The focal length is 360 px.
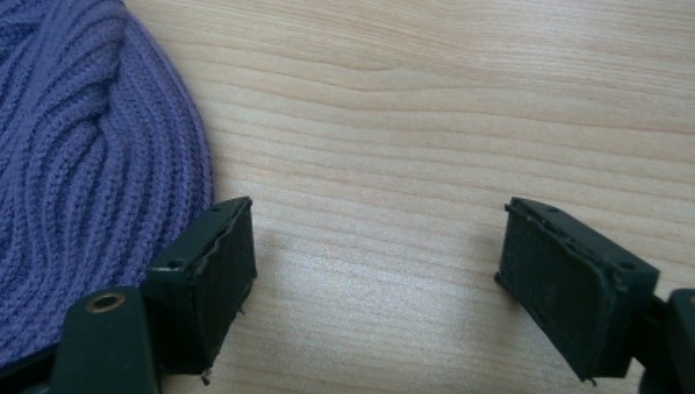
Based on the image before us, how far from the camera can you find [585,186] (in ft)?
0.38

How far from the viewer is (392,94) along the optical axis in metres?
0.13

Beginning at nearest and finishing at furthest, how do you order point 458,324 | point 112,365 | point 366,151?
point 112,365 < point 458,324 < point 366,151

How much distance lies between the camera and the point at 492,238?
4.28 inches

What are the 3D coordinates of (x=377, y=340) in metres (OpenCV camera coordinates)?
(0.008, 0.039, 0.098)

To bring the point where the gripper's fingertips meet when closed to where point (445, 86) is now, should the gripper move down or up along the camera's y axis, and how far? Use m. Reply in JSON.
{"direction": "up", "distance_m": 0.047}

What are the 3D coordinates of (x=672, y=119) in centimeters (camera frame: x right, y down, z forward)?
(11.5, -2.7, 12.5)

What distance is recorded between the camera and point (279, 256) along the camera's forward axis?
0.11 metres

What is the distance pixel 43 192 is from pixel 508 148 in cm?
14.7

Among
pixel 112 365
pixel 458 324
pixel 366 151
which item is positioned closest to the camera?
pixel 112 365

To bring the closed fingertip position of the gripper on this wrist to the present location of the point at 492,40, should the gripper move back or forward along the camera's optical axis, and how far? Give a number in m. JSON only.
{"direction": "forward", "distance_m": 0.027}

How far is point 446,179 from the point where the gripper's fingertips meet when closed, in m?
0.03

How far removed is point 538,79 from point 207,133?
0.402 feet

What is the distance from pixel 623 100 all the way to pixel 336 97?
104 mm

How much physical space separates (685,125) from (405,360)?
12.7 centimetres

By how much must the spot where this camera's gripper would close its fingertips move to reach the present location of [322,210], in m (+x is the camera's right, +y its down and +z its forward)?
(-0.017, -0.002, 0.000)

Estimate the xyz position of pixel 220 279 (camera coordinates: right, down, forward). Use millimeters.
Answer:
(-25, 17, 71)

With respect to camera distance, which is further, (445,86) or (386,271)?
(445,86)

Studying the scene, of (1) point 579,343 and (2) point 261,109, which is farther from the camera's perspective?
(2) point 261,109

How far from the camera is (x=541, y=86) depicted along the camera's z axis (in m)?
0.13

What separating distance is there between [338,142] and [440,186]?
1.46 inches

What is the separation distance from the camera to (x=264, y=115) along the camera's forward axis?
0.13 m

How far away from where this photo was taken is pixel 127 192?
0.11m

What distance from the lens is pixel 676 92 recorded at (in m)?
0.13

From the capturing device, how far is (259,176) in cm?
11.8

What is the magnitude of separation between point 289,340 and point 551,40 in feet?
0.48

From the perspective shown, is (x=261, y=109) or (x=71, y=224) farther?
(x=261, y=109)
